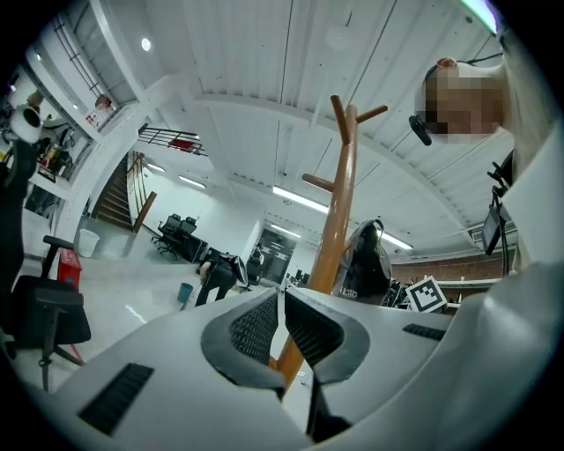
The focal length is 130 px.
(1) From the camera, how far is the spot at pixel x=233, y=121? A rough figure will do. Write numbers in words.
Solution: One hundred seventy-one centimetres
(2) please estimate depth for the spot at pixel x=314, y=194
A rough figure will do. Write numbers in words.
Solution: Two hundred seventy-nine centimetres
(3) what is distance of the spot at pixel x=362, y=154 to the camera
A rough figure will do. Write numbers in words.
Solution: One hundred forty-nine centimetres
